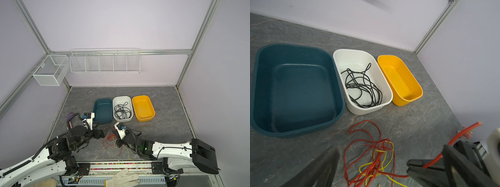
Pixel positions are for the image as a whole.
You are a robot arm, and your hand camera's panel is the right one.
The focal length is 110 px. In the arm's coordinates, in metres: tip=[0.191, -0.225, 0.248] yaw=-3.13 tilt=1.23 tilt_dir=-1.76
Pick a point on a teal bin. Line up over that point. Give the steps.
Teal bin: pixel (296, 90)
Spot straight below the gripper: (340, 176)
Offset right in the picture ≈ -0.169 m
Offset up in the picture ≈ 0.180 m
Picture right, in the arm's axes = (cos(yaw), sin(yaw)) = (cos(-3.13), sin(-3.13)) = (-1.000, -0.012)
Picture up, in the arm's axes = (-sin(yaw), cos(yaw)) = (0.012, -1.000)
Move = offset right · picture right + offset up · picture up = -0.169 · (-1.000, -0.012) + 0.180 · (0.012, -1.000) = (0.171, -0.178) m
New position = tip + move = (0.191, -0.225) + (0.171, -0.178) = (0.362, -0.403) m
Distance to move = √(0.171² + (-0.178)²) = 0.247 m
Lined up before the move (within 0.02 m)? 0.247 ≥ 0.02, so no
